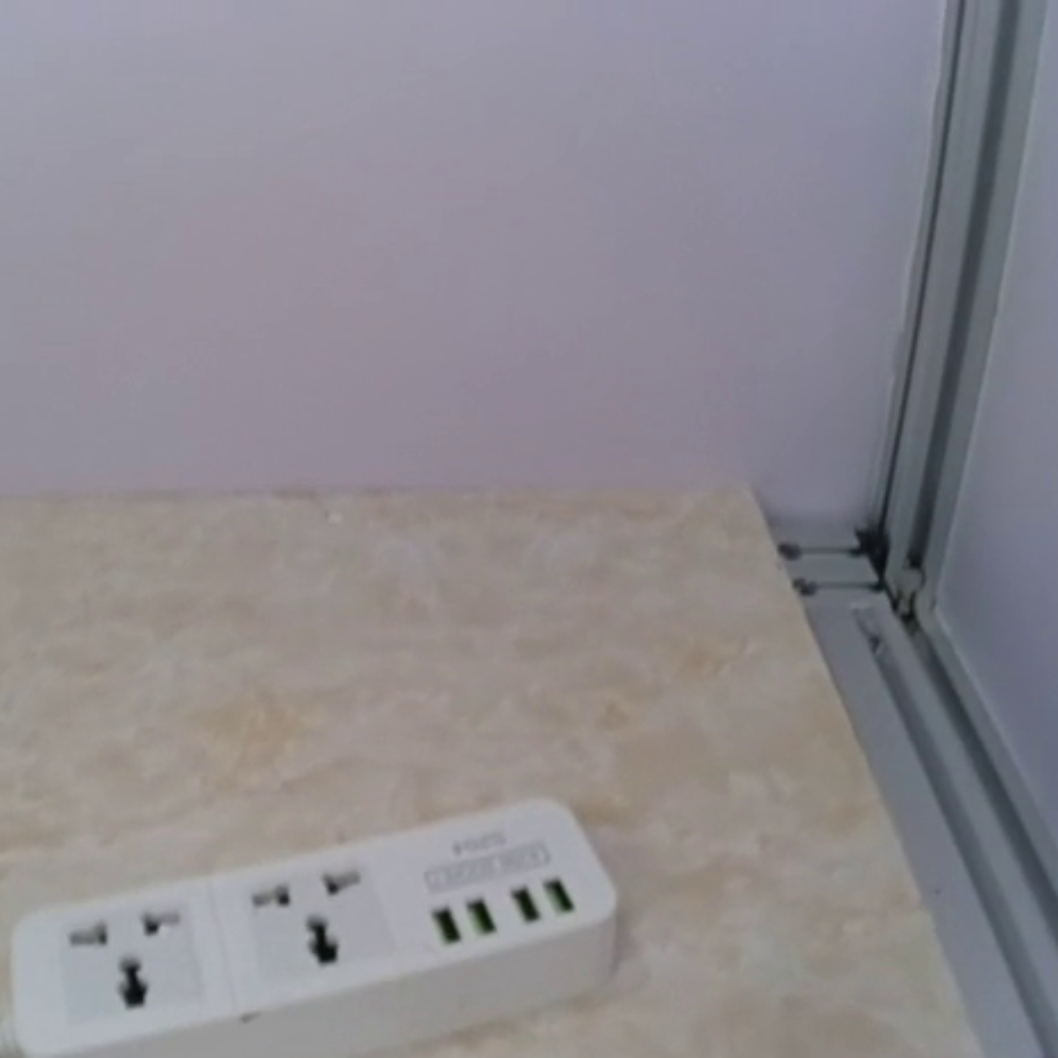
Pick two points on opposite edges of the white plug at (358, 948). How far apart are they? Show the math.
Physical size ≈ 15.7 cm
Edges: (17, 1025), (614, 892)
Size in pixels = sqrt((614 - 17)^2 + (1025 - 892)^2) = 612 px
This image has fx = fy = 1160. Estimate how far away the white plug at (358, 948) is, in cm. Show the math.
Distance from the camera = focal length * physical size / size in pixels = 1160 * 15.7 / 612 = 29.8 cm
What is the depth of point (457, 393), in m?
0.520
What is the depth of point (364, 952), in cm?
28.3
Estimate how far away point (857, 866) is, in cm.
34.1
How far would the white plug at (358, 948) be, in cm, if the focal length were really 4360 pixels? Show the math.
Distance from the camera = focal length * physical size / size in pixels = 4360 * 15.7 / 612 = 111.8 cm
